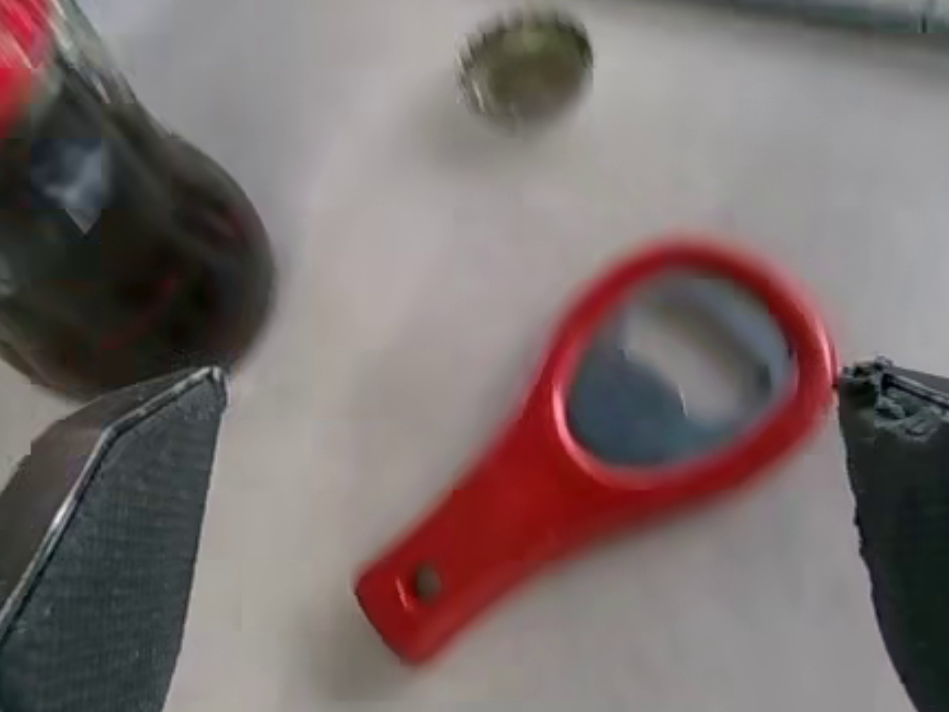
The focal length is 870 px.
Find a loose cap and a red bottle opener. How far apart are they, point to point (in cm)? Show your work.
Loose cap: pixel (523, 62), depth ≈ 18.9 cm
Red bottle opener: pixel (605, 436), depth ≈ 15.0 cm
Difference across the image ≈ 7.7 cm
Depth difference = 18.9 - 15.0 = 3.9 cm
Total distance = √(difference across the image² + depth difference²) = √(7.7² + 3.9²) = 8.6 cm
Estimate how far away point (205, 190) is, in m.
0.17
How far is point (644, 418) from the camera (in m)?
0.15
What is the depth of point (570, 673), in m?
0.13
